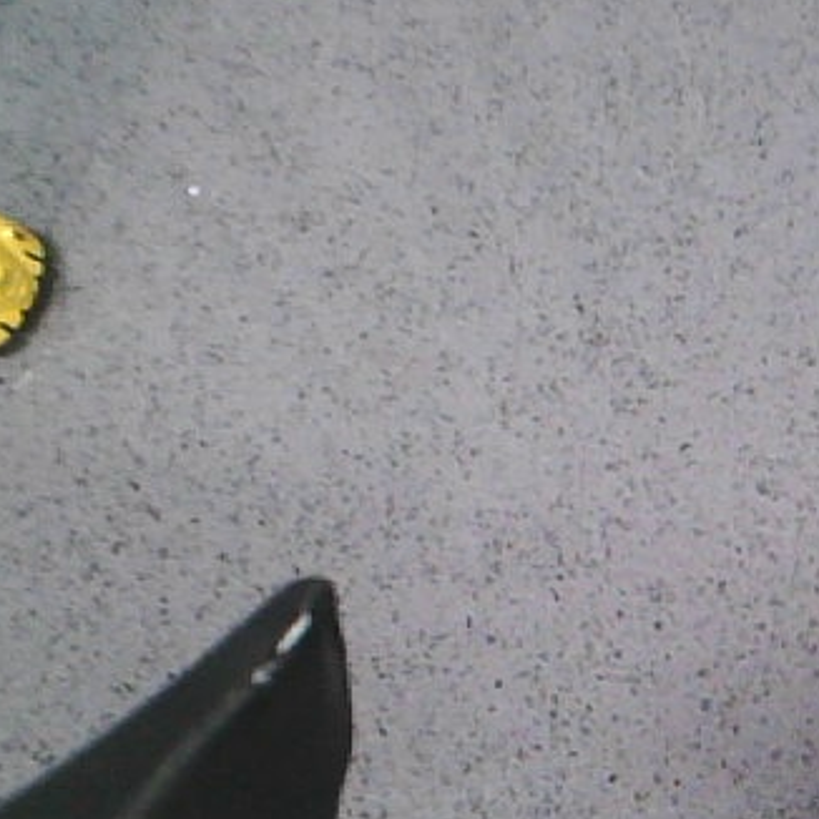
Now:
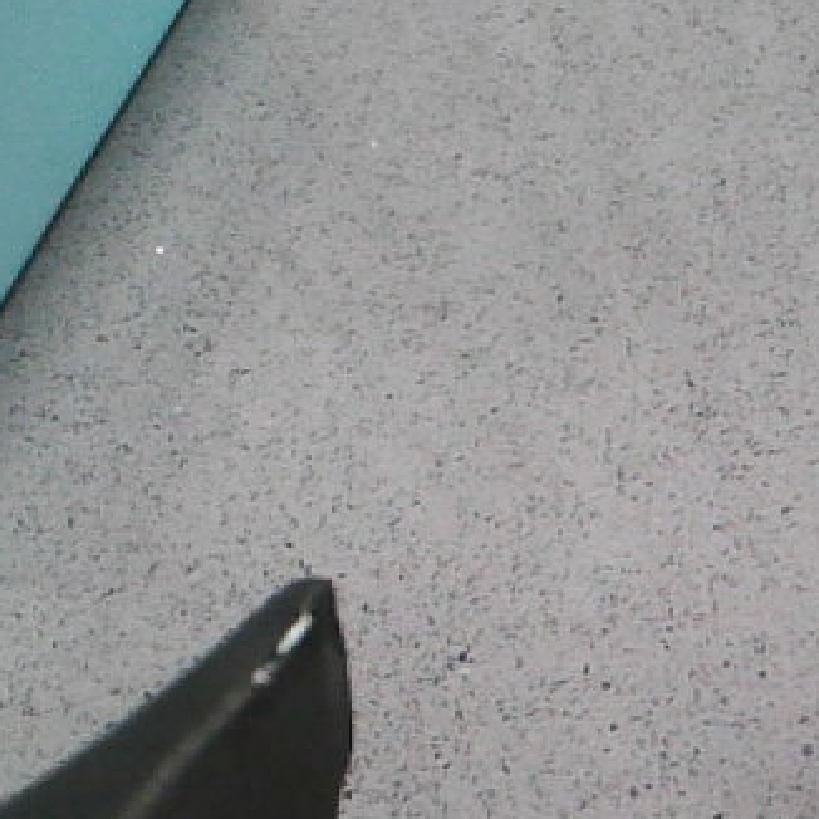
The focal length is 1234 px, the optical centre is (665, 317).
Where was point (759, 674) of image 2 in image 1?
[655, 625]
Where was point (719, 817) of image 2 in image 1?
[613, 779]
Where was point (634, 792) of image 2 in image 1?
[522, 754]
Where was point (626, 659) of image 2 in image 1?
[513, 610]
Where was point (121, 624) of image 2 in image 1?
out of view
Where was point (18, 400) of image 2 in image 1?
out of view
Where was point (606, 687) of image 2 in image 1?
[491, 640]
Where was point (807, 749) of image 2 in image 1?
[706, 704]
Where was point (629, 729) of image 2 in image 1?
[516, 686]
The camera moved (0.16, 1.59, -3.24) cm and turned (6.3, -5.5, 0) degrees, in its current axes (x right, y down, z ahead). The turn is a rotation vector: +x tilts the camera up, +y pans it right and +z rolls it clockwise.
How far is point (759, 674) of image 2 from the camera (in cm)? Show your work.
In image 1: (655, 625)
Lens distortion: small
Without the rotation = (655, 625) rotated by (-6.3, 5.5, 0) degrees = (776, 775)
Disparity in y = 775 - 674 = 101 px
Pixels from centre = 775 - 317 = 458 px
Depth = (focal length * move down - pixels from centre * move ahead) / disparity = (1234 * 1.59 - 458 * (-3.24)) / 101 = (1962.06 - (-1483.92)) / 101 = 3445.98 / 101 = 34.1 cm
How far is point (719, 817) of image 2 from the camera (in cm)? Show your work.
In image 1: (613, 779)
Lens distortion: small
Without the rotation = (613, 779) rotated by (-6.3, 5.5, 0) degrees = (732, 941)
Disparity in y = 941 - 817 = 124 px
Pixels from centre = 941 - 317 = 624 px
Depth = (focal length * move down - pixels from centre * move ahead) / disparity = (1234 * 1.59 - 624 * (-3.24)) / 124 = (1962.06 - (-2021.76)) / 124 = 3983.82 / 124 = 32.1 cm
